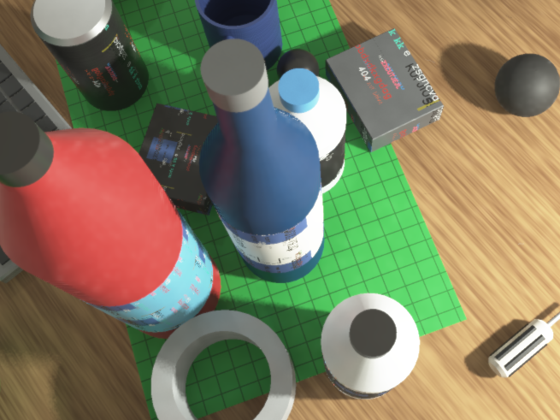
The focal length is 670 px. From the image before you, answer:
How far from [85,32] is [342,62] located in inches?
8.88

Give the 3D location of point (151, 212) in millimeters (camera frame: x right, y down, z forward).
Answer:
(-70, 1, 372)

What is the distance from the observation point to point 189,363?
0.565 m

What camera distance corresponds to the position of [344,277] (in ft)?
1.920

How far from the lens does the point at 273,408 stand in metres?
0.509

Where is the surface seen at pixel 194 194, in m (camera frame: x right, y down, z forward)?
(-0.074, -0.013, 0.589)

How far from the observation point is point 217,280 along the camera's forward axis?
576 millimetres

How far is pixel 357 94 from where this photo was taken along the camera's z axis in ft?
1.992

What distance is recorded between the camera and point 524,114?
592 mm

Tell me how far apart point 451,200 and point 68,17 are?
35.8 centimetres

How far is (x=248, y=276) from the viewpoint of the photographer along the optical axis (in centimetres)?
59.2

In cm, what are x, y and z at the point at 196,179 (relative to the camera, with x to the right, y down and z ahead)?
(-7.3, -2.7, 59.4)

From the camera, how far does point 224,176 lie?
0.393m

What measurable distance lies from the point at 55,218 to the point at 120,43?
0.286m

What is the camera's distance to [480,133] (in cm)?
61.9

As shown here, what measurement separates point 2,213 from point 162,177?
26.0cm
